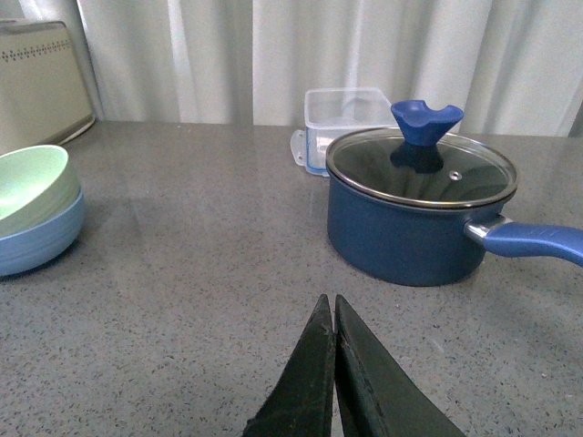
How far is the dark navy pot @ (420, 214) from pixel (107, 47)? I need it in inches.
around 25.0 inches
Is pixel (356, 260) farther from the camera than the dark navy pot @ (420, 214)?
yes
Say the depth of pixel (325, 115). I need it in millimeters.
around 668 millimeters
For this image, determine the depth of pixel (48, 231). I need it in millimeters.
around 311 millimeters
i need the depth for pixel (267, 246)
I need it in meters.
around 0.370 meters
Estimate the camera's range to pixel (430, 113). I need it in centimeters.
around 31.5 centimeters
